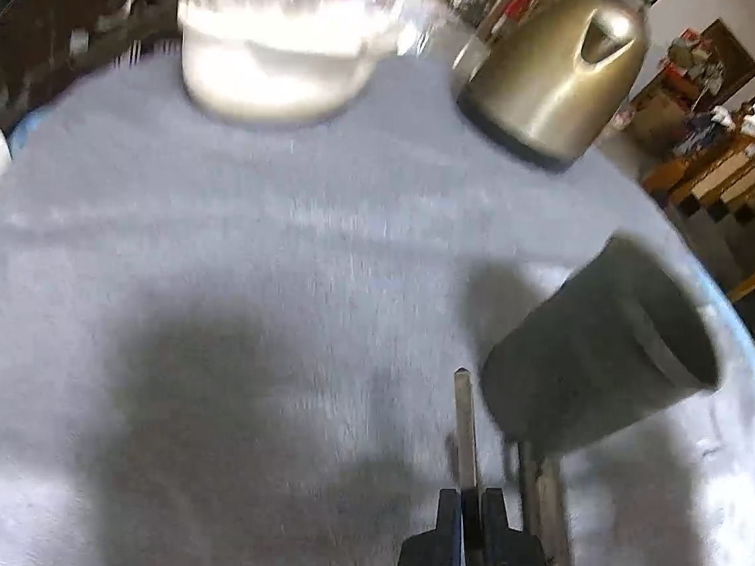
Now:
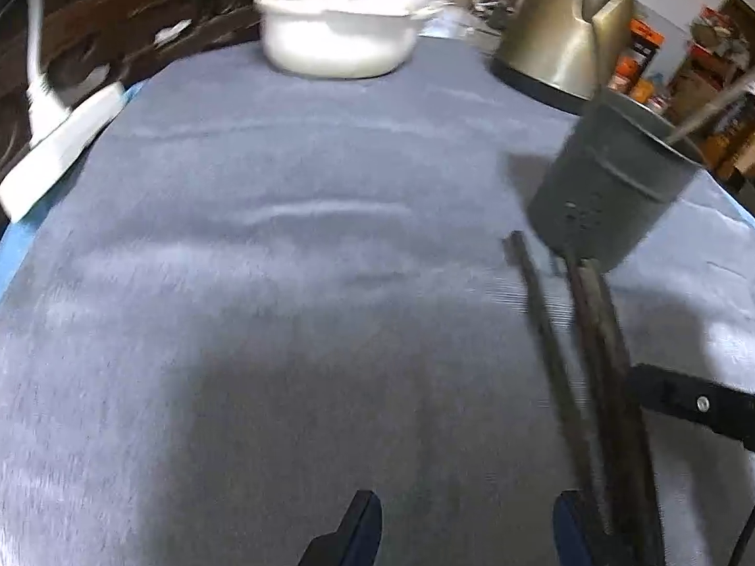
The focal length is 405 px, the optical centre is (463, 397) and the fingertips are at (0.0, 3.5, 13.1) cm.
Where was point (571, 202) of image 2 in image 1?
[536, 387]
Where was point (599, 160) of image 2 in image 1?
[579, 354]
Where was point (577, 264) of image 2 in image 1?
[535, 472]
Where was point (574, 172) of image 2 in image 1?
[547, 357]
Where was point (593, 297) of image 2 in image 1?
[548, 521]
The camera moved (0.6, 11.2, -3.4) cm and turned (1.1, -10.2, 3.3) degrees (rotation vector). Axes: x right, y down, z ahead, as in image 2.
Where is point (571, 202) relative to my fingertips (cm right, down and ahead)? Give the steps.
Same point in image 1: (536, 387)
Lens distortion: too large to triangulate
Estimated depth ~ 19.9 cm
Right of the camera ~ 5.9 cm
Down from the camera ~ -10.7 cm
From the fingertips = (right, down, depth) - fingertips = (5.9, -10.7, 19.9) - (0.0, 3.5, 13.1) = (5.9, -14.2, 6.8) cm
Is that point where the fingertips would close? no
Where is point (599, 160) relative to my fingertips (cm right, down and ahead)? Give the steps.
Same point in image 1: (579, 354)
Lens distortion: too large to triangulate
Estimated depth ~ 17.1 cm
Right of the camera ~ 6.8 cm
Down from the camera ~ -12.0 cm
From the fingertips = (right, down, depth) - fingertips = (6.8, -12.0, 17.1) - (0.0, 3.5, 13.1) = (6.8, -15.5, 4.0) cm
Is that point where the fingertips would close? no
